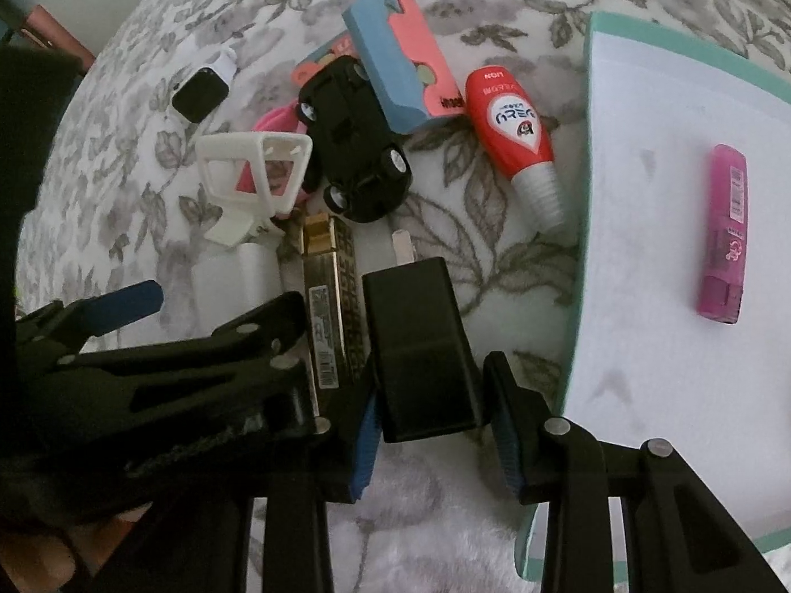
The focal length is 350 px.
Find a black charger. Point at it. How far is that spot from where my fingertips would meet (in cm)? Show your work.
Where the fingertips would meet: pixel (437, 364), depth ≈ 12.9 cm
Black charger: pixel (426, 372), depth ≈ 9.8 cm
Forward = object depth − fingertip depth = 9.8 − 12.9 = -3.1 cm
Right of the fingertips ≈ -0.3 cm
Down from the fingertips ≈ -0.7 cm
Total distance = √(forward² + right² + down²) = √((-3.1)² + (-0.3)² + (-0.7)²) = 3.2 cm
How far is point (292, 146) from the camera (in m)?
0.129
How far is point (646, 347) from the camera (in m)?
0.113
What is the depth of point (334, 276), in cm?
12.3
